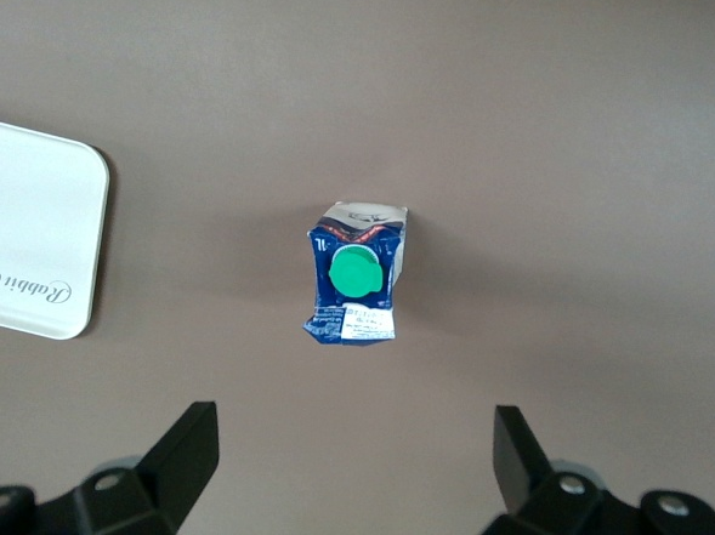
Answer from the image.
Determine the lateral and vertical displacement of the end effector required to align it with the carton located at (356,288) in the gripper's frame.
left 0.010 metres / up 0.018 metres

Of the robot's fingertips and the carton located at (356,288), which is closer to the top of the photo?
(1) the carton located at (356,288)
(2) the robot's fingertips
1

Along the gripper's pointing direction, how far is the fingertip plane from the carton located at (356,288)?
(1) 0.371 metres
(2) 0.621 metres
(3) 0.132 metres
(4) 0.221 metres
3

